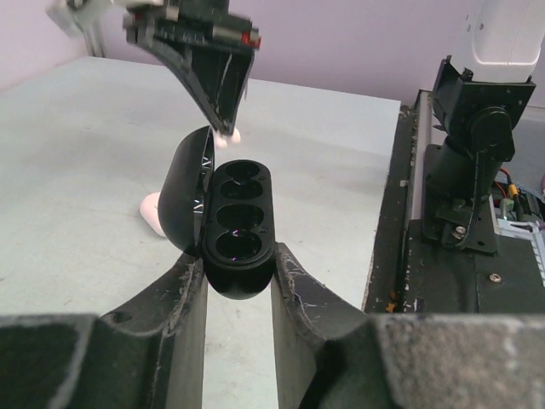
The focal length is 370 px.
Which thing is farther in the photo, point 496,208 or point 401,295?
point 496,208

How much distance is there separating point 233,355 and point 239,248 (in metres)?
0.192

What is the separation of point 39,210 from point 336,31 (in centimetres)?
56.9

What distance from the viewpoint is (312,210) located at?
42.3 cm

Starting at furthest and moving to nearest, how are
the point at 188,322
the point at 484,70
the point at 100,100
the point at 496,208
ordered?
1. the point at 100,100
2. the point at 496,208
3. the point at 484,70
4. the point at 188,322

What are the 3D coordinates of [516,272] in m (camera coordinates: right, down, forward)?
(0.229, 0.064, 0.357)

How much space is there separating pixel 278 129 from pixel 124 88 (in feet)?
1.072

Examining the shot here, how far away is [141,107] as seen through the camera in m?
0.617

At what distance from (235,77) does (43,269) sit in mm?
259

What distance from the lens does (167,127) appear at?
56.5 centimetres

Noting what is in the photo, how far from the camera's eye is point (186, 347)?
7.7cm

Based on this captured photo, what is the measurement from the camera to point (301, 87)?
0.705m

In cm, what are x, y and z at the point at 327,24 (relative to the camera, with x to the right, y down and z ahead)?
(9.9, -32.7, 66.9)

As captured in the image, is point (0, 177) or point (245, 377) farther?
point (0, 177)

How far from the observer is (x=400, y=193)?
1.565 feet

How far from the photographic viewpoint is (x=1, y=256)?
0.349 meters

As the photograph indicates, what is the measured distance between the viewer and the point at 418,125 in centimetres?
60.3
